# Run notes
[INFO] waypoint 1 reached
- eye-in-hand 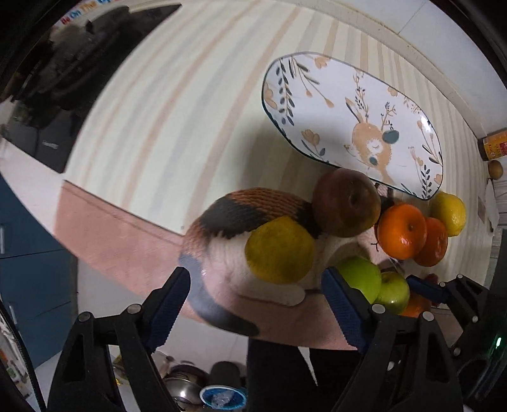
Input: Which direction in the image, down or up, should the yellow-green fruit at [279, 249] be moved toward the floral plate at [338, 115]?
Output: Up
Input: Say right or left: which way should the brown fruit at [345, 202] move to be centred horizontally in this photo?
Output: Left
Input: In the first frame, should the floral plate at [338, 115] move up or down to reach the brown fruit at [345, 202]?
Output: Down
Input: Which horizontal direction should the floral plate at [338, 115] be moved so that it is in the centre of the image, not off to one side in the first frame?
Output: Left
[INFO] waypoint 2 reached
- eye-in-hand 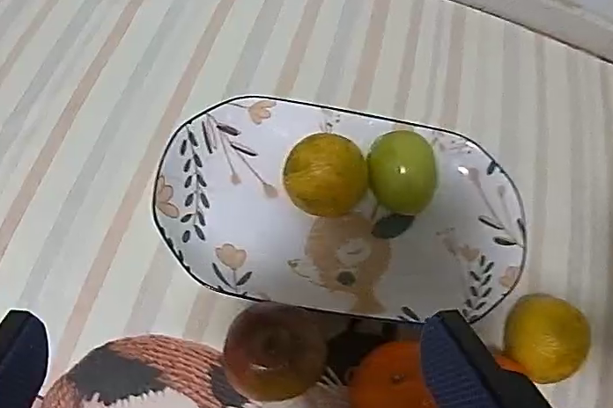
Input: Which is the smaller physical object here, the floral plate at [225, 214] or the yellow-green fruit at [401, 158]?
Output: The yellow-green fruit
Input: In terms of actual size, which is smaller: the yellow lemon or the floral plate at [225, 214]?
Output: The yellow lemon
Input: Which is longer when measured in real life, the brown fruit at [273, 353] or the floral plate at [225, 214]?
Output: The floral plate
